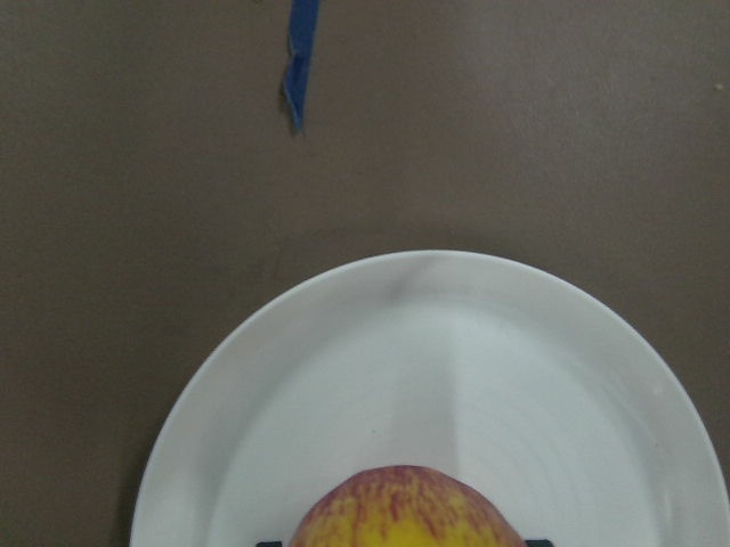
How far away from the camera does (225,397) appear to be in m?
0.164

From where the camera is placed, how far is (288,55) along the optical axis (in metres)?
0.193

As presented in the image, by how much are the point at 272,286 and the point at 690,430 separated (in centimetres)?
14.3

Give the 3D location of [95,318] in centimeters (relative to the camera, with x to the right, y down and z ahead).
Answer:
(-9.1, 1.4, 17.8)

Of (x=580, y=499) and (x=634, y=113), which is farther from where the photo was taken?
(x=634, y=113)

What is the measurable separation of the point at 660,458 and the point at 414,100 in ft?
0.484

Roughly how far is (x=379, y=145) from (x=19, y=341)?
0.139m

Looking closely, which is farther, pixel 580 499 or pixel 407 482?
pixel 580 499

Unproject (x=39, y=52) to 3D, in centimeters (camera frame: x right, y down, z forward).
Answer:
(-11.6, -7.9, 18.7)

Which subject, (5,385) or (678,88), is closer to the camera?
(5,385)

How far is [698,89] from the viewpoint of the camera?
203 mm

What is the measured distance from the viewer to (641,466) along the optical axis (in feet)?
0.565

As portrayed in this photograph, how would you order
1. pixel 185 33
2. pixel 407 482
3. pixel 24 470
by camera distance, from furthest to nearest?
pixel 185 33, pixel 24 470, pixel 407 482

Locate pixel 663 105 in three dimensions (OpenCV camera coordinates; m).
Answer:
(0.114, -0.065, 0.201)

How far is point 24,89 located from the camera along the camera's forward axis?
18.5 centimetres

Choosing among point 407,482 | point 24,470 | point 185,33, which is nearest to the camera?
point 407,482

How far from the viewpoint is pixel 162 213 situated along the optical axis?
18.4 cm

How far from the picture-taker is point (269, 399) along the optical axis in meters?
0.169

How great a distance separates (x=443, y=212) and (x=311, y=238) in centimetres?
4.8

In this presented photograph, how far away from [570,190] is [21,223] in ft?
0.637

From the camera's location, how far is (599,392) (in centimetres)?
17.5

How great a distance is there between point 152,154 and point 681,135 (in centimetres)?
19.6

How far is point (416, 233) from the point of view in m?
0.189
